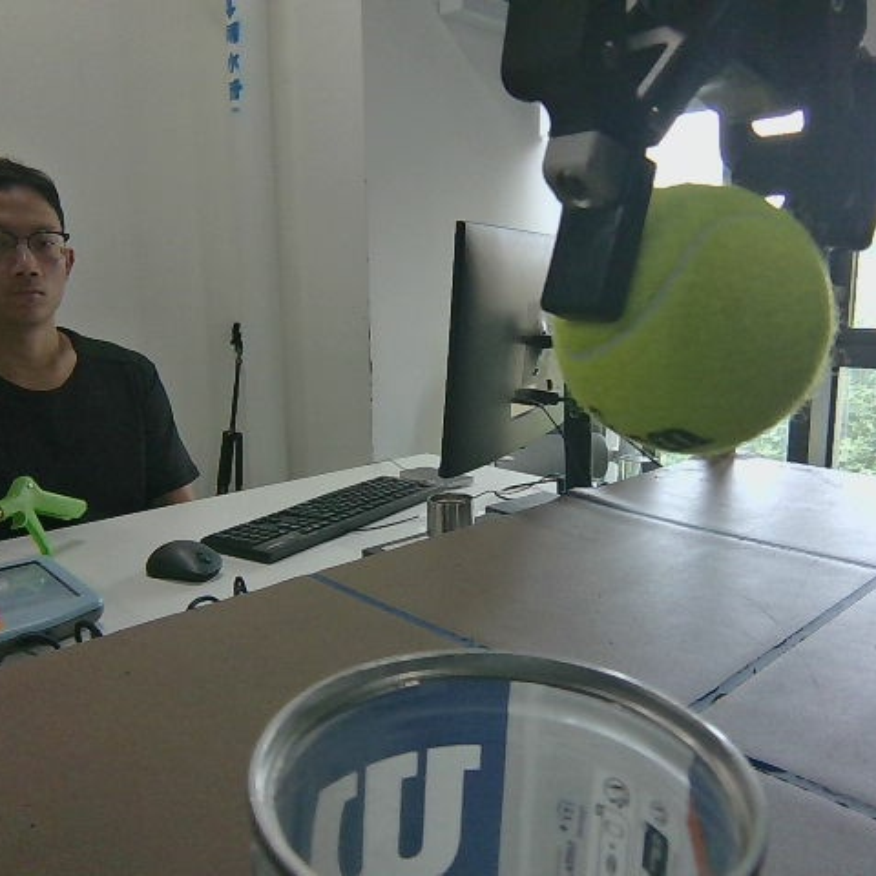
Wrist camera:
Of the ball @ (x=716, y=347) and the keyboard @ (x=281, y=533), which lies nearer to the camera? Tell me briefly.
The ball, it seems.
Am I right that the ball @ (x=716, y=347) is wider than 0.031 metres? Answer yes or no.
Yes.
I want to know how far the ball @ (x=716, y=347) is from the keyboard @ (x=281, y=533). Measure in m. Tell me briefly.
Somewhere around 1.092 metres.
